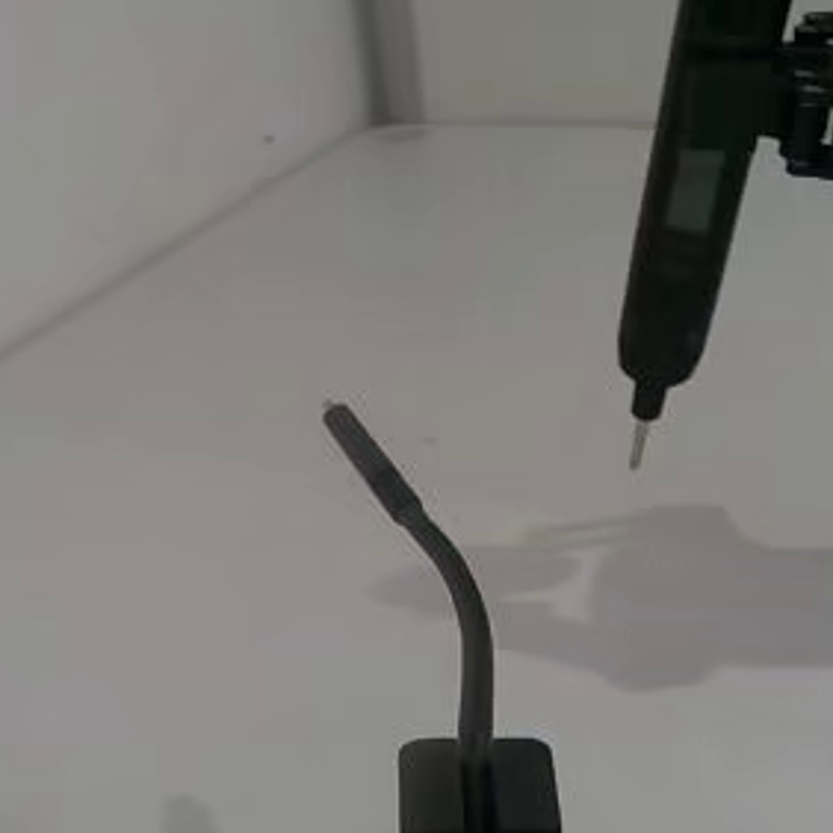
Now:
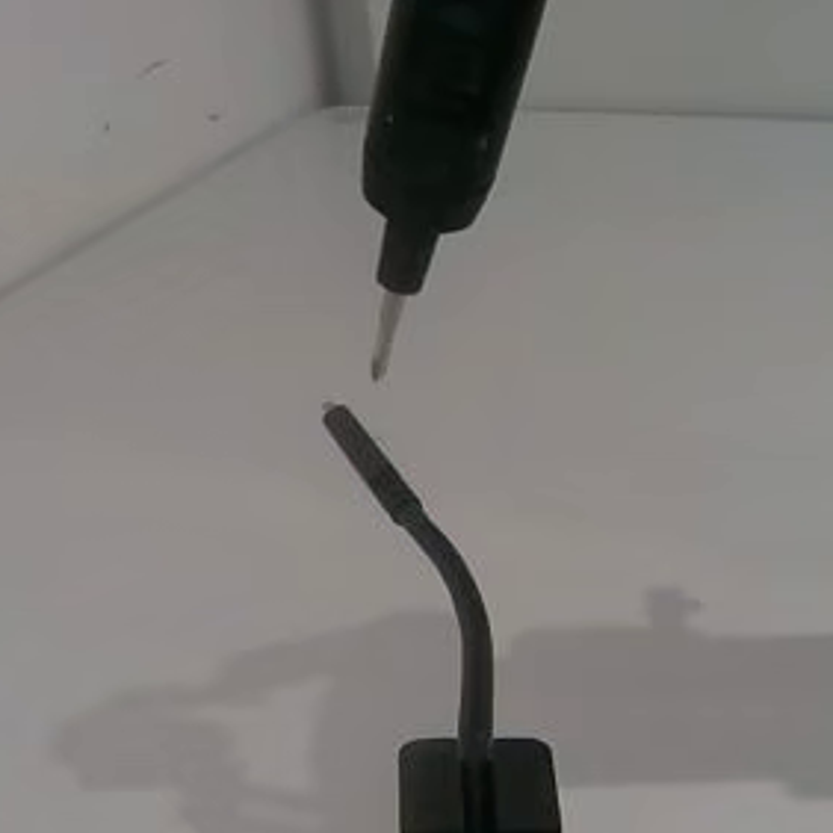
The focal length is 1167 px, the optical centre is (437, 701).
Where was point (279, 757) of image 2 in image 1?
[345, 731]
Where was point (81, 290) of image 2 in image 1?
[147, 305]
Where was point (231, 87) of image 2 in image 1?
[285, 109]
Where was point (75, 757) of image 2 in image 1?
[159, 732]
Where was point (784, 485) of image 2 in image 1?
[811, 482]
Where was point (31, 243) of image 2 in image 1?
[100, 262]
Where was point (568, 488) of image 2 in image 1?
[609, 486]
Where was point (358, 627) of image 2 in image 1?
[415, 614]
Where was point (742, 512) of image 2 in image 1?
[772, 507]
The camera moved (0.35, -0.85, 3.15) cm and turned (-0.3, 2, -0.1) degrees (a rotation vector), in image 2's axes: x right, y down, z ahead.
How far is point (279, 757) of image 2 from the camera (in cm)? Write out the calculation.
In image 1: (345, 731)
Lens distortion: small
Without the rotation = (345, 731) rotated by (0.3, -2, 0.1) degrees = (304, 725)
Disparity in y = 725 - 757 = -32 px
Pixels from centre = 725 - 701 = 24 px
Depth = (focal length * move down - pixels from centre * move ahead) / disparity = (1167 * (-0.85) - 24 * 3.15) / (-32) = (-991.95 - 75.6) / (-32) = -1067.55 / (-32) = 33.4 cm
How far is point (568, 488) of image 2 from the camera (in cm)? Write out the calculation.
In image 1: (609, 486)
Lens distortion: small
Without the rotation = (609, 486) rotated by (0.3, -2, 0.1) degrees = (568, 481)
Disparity in y = 481 - 488 = -7 px, too small to triangulate
Depth ≈ 41.8 cm
